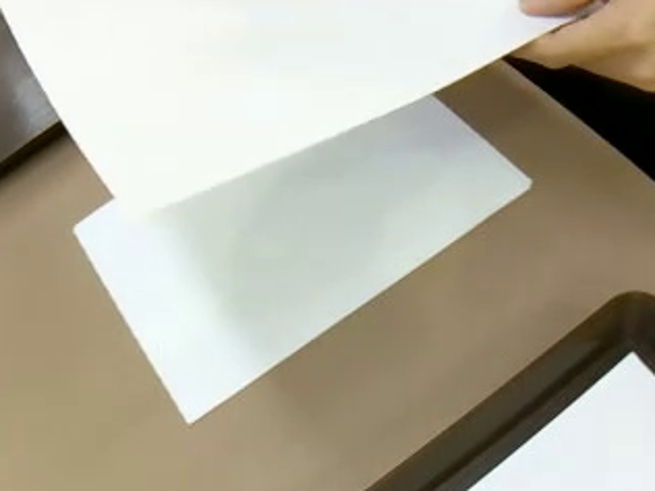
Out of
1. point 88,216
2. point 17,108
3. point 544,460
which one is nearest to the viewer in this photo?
point 544,460

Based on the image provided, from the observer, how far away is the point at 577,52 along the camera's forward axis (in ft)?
1.272

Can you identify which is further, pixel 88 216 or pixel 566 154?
pixel 88 216

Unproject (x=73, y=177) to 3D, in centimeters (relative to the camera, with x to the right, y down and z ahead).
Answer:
(-21.9, -6.3, 62.4)

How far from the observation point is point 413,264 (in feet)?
1.694

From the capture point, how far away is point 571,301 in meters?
0.481

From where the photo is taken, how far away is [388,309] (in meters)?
0.501

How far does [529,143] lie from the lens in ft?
1.822

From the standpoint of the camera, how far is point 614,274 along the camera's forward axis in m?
0.486

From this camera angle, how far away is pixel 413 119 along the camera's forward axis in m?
0.587

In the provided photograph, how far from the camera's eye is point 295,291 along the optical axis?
0.522 meters

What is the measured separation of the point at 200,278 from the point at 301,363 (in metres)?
0.106

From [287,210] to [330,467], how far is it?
0.200 meters

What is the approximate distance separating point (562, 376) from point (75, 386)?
13.26 inches

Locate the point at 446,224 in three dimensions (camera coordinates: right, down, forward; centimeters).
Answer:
(8.5, -1.6, 52.9)

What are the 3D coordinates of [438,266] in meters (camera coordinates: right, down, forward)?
(0.076, 0.014, 0.512)

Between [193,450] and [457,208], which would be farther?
[457,208]

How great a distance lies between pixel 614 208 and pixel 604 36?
16.9 cm

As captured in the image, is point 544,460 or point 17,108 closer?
point 544,460

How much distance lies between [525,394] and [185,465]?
0.222 m

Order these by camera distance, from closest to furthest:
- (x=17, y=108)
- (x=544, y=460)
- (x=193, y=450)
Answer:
(x=544, y=460)
(x=193, y=450)
(x=17, y=108)

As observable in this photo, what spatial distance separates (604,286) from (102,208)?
39.3 centimetres

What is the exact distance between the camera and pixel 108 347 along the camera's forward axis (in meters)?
0.527
